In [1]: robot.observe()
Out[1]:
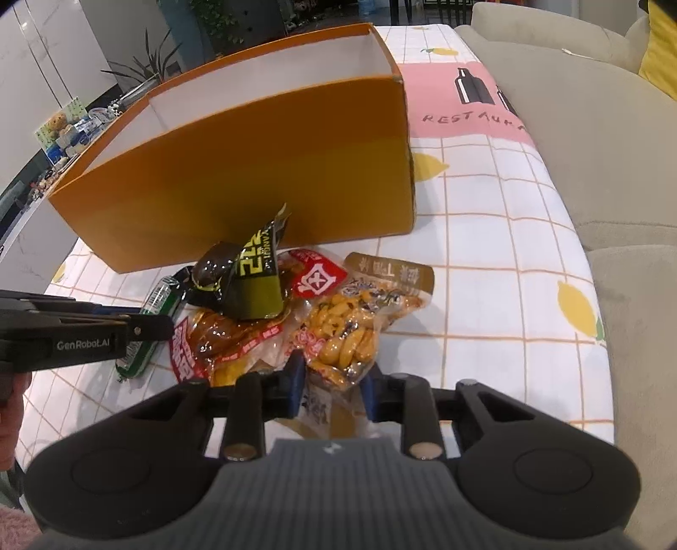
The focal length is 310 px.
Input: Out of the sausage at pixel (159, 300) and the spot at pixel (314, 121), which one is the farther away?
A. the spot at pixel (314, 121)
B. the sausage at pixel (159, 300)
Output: B. the sausage at pixel (159, 300)
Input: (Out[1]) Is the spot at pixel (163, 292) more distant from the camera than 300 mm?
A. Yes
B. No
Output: B. No
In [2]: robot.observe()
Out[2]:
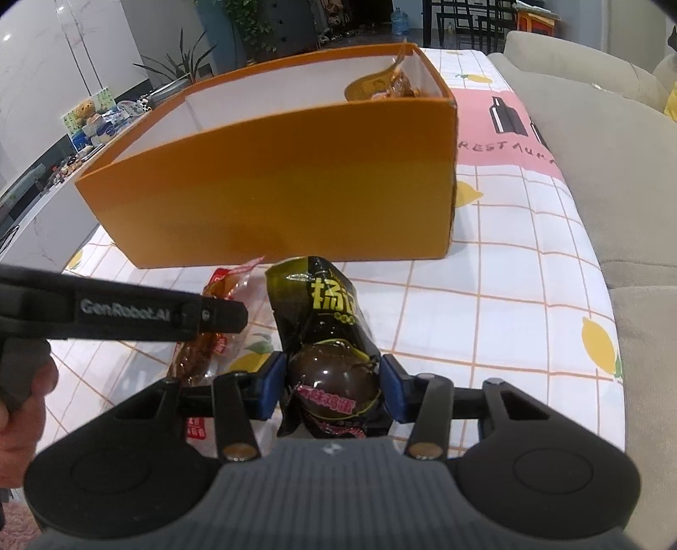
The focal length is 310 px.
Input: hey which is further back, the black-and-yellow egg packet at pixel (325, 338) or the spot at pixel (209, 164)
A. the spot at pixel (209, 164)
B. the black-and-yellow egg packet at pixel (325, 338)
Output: A. the spot at pixel (209, 164)
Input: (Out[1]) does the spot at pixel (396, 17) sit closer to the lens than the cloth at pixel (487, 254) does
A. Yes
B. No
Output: B. No
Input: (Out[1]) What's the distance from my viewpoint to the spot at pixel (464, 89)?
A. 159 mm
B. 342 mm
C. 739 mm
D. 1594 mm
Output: B. 342 mm
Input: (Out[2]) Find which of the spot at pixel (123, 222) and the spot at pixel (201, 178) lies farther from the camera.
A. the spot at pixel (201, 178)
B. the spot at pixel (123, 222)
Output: B. the spot at pixel (123, 222)
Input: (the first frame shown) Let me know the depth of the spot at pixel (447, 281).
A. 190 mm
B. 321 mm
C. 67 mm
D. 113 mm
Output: A. 190 mm
